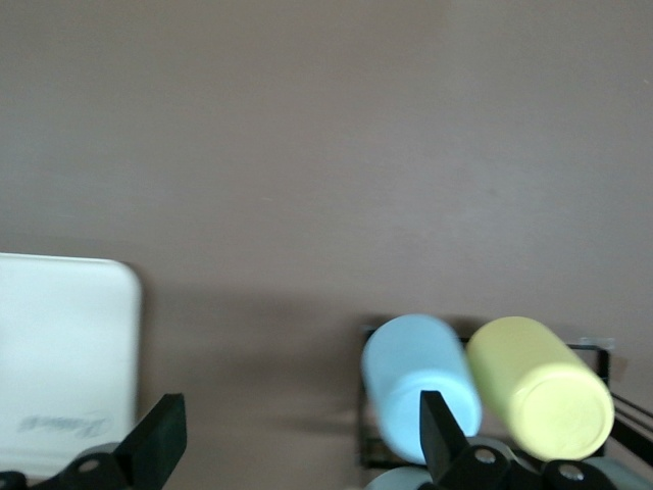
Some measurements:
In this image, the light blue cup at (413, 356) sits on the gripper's right.
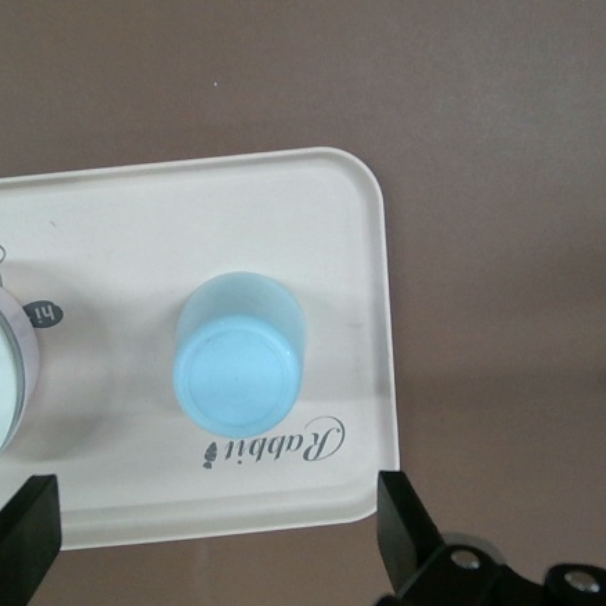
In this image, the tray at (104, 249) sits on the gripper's left.
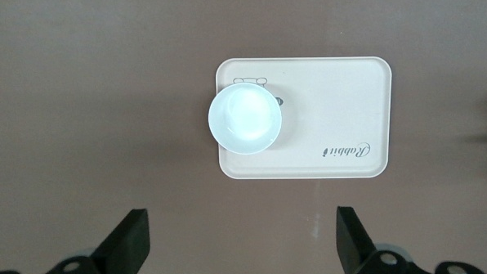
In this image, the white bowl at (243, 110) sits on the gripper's left.
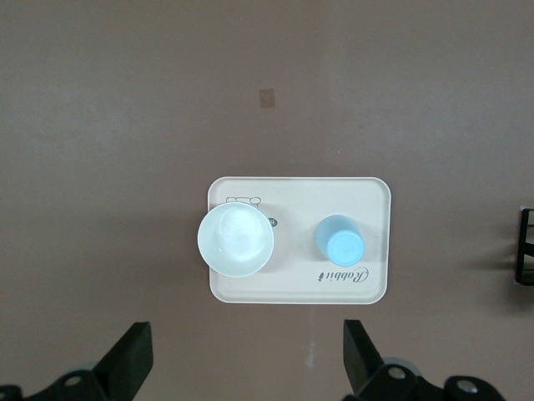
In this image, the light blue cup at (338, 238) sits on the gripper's right.
